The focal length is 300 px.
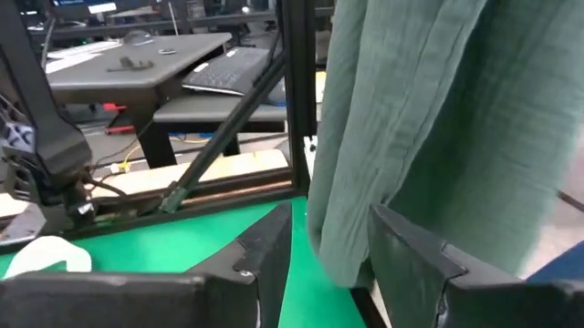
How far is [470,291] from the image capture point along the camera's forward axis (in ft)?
0.168

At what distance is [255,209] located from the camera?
0.469 meters

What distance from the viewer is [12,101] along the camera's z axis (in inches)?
12.85

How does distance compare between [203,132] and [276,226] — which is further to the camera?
[203,132]

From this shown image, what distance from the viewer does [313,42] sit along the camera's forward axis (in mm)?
372

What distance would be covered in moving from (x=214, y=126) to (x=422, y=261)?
642mm

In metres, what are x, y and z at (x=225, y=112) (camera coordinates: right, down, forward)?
(-0.154, -0.121, 0.660)

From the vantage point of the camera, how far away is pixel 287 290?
0.347 metres

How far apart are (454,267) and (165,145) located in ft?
2.479

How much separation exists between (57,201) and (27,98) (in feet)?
0.473

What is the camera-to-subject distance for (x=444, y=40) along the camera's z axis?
0.122 meters

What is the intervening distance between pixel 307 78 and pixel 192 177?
0.708 ft

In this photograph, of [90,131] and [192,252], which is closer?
[192,252]

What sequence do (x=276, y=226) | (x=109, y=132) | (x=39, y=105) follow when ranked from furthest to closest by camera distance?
(x=109, y=132) > (x=39, y=105) > (x=276, y=226)

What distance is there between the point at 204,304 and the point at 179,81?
78.7 cm

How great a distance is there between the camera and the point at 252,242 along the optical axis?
73mm

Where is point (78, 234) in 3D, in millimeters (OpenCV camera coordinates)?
(-316, 99, 426)

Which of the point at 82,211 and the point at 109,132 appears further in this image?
the point at 109,132

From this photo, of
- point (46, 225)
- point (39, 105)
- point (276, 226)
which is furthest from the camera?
point (46, 225)

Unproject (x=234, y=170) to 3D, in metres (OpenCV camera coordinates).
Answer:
(-0.113, 0.008, 0.553)

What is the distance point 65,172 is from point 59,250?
0.346 ft

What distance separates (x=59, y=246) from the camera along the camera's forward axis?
38.9 centimetres

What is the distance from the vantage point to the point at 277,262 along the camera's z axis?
0.258ft
